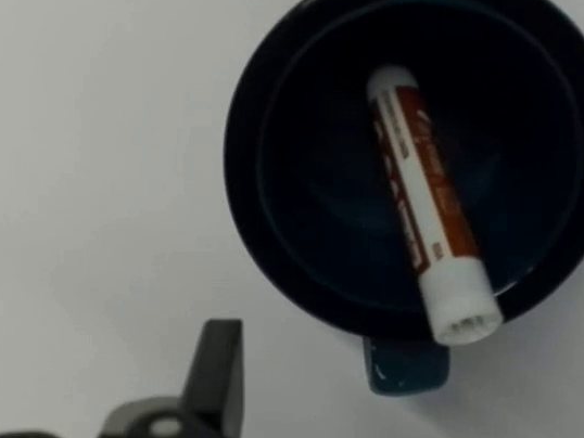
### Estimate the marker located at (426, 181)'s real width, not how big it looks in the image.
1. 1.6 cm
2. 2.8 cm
1

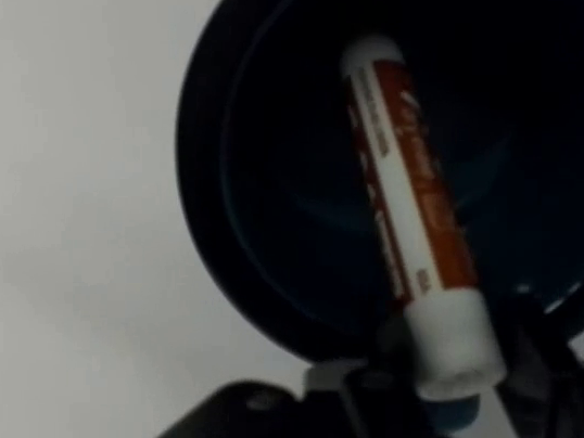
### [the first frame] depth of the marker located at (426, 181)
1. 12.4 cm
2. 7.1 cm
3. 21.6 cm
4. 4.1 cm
3

